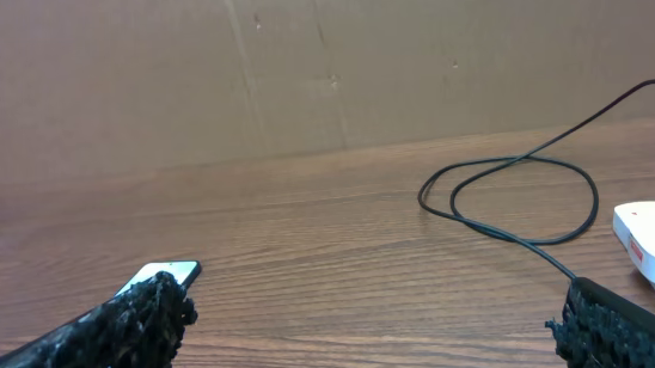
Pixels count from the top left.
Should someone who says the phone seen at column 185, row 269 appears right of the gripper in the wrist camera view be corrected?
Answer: Yes.
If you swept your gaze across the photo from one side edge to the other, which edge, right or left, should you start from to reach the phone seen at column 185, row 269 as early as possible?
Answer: Left.
